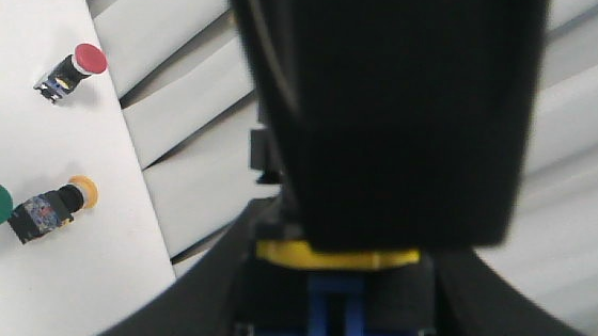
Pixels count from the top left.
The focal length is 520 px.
How wide is the red button seen at (90,58) from the gripper's point of view? Roughly 1.3 inches.
depth from camera for the red button seen at (90,58) Roughly 23.6 inches.
